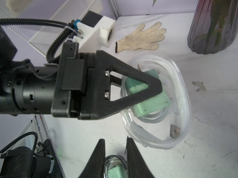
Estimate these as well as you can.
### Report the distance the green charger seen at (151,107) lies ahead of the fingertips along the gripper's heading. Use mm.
31 mm

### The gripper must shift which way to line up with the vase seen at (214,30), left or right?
right

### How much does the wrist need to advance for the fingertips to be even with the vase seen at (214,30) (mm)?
216 mm

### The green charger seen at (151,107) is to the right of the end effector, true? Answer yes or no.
yes

